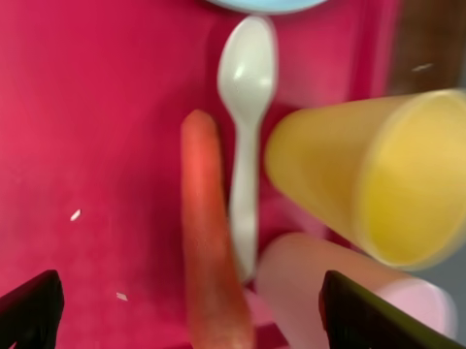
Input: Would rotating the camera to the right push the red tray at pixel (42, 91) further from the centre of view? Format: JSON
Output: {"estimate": "yes"}
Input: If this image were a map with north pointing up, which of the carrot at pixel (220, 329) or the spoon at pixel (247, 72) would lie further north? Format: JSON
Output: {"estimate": "the spoon"}
